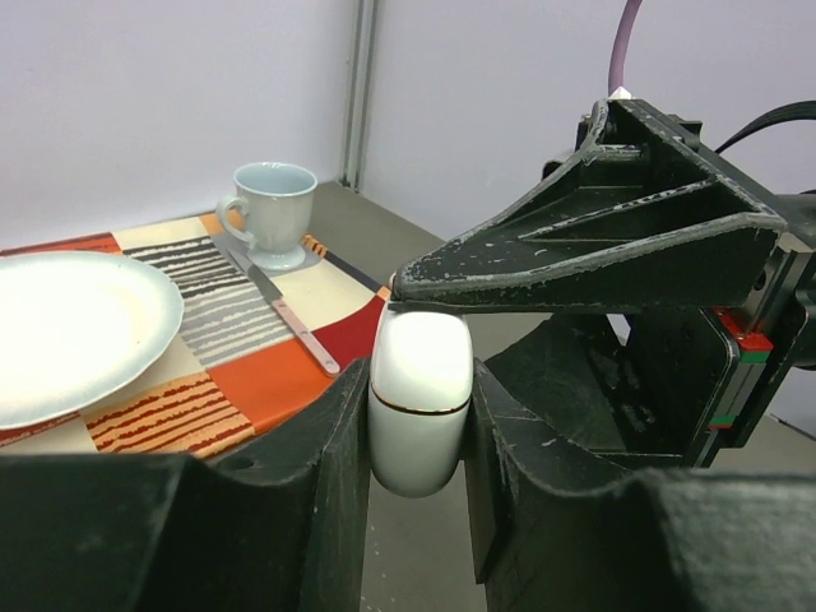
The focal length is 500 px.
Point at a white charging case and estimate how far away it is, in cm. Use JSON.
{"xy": [421, 385], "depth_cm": 10.2}
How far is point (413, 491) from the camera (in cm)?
11.1
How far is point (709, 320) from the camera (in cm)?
12.9
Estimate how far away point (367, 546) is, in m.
0.317
